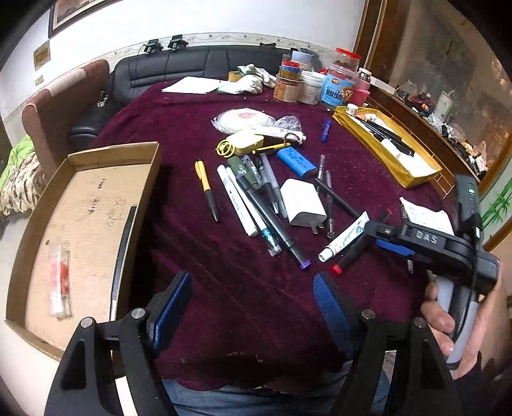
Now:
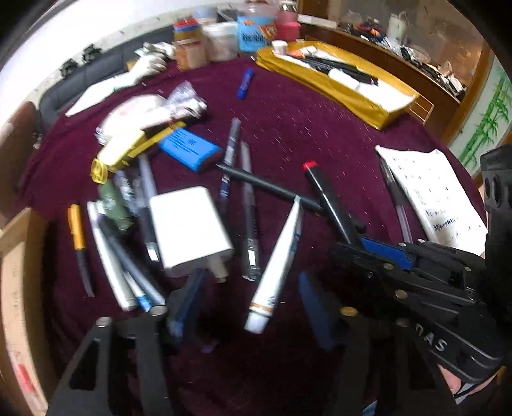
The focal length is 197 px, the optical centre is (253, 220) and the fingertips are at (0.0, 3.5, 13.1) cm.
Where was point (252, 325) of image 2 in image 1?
[325, 254]
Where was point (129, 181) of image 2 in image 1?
[254, 164]
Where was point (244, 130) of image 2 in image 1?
[326, 163]
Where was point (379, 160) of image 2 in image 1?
[400, 205]
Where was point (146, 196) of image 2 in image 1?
[268, 176]
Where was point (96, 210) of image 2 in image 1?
[226, 171]
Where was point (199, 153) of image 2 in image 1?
[307, 167]
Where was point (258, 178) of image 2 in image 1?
[335, 193]
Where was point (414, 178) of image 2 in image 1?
[420, 222]
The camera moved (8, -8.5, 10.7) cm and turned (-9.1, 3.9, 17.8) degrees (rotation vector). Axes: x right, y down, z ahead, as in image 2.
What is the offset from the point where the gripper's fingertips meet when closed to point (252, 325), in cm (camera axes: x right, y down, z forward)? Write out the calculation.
In image 1: (325, 254)
Lens distortion: noticeable, but triangulation still works here
Without the rotation = (325, 254) rotated by (9.1, -3.9, -17.8) degrees = (312, 202)
Shift in y = 202 - 325 = -123 px
Pixels from centre = 202 - 220 = -18 px
Depth = (focal length · move down - pixels from centre · move ahead) / shift = (197 · (-8.5) - (-18) · 10.7) / (-123) = (-1674.5 - (-192.6)) / (-123) = -1481.9 / (-123) = 12.0 cm
Right of the camera ≈ 0.0 cm
Down from the camera ≈ 7.1 cm
Offset = (right, down, depth) - fingertips = (0.0, 7.1, 12.0) - (0.0, 3.5, 13.1) = (0.0, 3.6, -1.1) cm
Between the fingers? no
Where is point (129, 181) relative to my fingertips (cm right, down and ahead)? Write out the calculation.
In image 1: (254, 164)
Lens distortion: too large to triangulate
Depth ≈ 17.5 cm
Right of the camera ≈ -13.1 cm
Down from the camera ≈ -4.1 cm
Offset = (right, down, depth) - fingertips = (-13.1, -4.1, 17.5) - (0.0, 3.5, 13.1) = (-13.1, -7.6, 4.4) cm
Between the fingers? no
